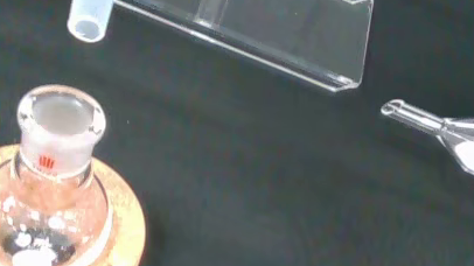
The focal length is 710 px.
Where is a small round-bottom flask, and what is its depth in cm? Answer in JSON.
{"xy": [41, 216], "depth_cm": 25.5}
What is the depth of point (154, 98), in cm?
37.3
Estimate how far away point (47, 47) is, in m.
0.367
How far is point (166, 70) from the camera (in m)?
0.387
